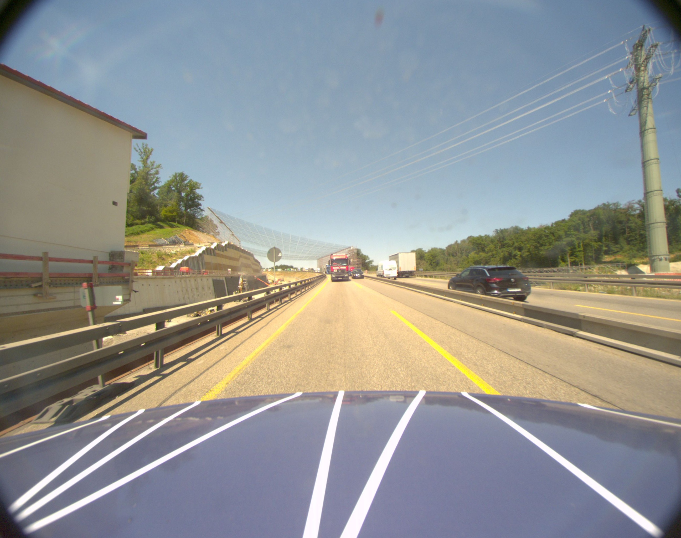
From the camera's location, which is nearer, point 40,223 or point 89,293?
point 40,223

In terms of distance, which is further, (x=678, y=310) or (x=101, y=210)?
(x=101, y=210)

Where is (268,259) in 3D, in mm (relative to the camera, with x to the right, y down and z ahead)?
(-3630, -593, 11912)

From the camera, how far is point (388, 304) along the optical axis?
1092 cm

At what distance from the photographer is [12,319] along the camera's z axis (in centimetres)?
700

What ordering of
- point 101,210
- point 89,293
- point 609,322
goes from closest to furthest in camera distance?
point 609,322, point 89,293, point 101,210

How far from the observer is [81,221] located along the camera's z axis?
942 cm

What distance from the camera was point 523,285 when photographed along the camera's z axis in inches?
311

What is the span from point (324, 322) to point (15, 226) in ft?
33.3

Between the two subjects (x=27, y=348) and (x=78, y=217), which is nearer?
(x=27, y=348)

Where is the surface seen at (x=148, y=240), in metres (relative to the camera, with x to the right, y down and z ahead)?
(-57.83, -9.38, 71.33)

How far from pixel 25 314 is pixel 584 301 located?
64.7 ft

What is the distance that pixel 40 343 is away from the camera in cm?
854

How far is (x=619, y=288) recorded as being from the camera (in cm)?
1172

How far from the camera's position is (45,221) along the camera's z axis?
27.1ft

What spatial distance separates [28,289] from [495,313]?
47.6 ft

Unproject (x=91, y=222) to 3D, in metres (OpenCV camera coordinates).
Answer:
(-10.28, -2.00, 9.83)

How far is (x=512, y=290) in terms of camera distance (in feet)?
26.6

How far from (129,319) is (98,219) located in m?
36.0

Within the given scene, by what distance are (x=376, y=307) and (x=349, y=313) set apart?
5.56ft

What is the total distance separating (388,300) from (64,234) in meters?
13.4

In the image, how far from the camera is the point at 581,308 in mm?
8434

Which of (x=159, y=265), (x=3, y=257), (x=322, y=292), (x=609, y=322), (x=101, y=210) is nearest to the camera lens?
(x=609, y=322)
